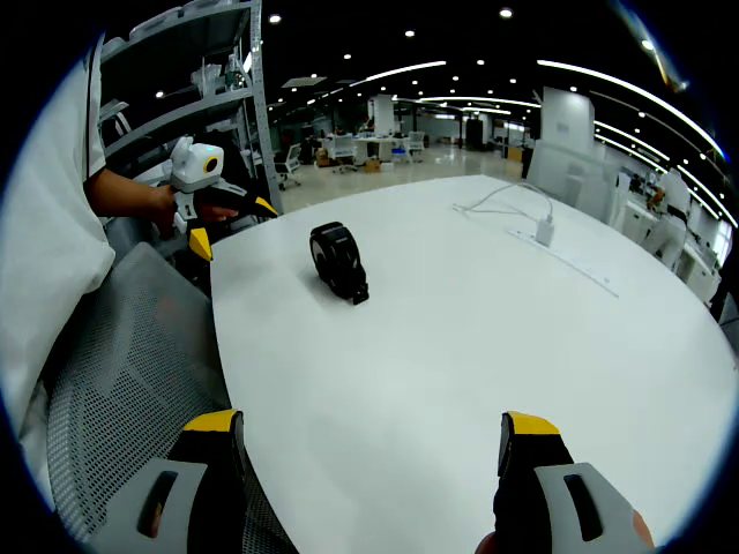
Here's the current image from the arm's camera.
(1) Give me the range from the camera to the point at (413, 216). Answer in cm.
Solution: 49.1 centimetres
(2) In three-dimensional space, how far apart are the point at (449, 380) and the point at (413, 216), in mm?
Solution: 374 millimetres
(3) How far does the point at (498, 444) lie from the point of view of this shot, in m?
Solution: 0.153 metres
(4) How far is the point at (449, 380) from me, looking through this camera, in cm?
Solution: 20.7 centimetres
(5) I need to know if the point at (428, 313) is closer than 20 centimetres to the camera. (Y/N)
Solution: N
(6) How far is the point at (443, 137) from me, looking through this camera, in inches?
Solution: 185.3 inches
